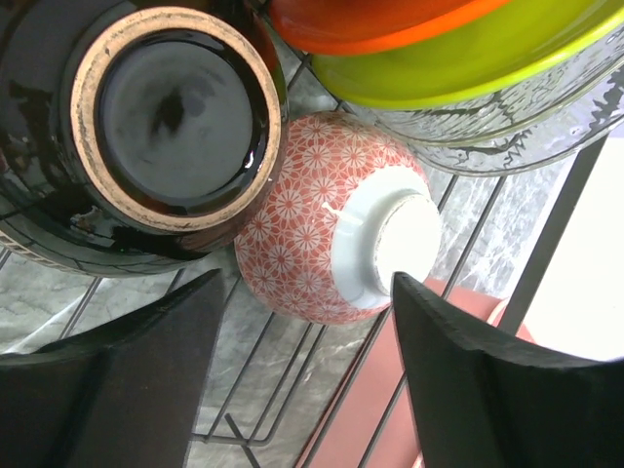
1. Does the upturned pink patterned bowl located at [292, 210] fall at a range of less than 3.7 inches from the camera? Yes or no?
No
2. What's the depth to the upturned dark bowl located at [175, 117]? (in inches) Round it.
4 inches
3. Camera distance of the upright orange plate located at [380, 19]? (in inches) Round it.
4 inches
4. Tell me how far into the scene the point at [57, 242] sits, measured from the camera. (in inches) Round it.
4 inches
5. how far the upturned pink patterned bowl located at [292, 210] from the upturned dark bowl located at [175, 117]
(in inches) Round it.
3 inches
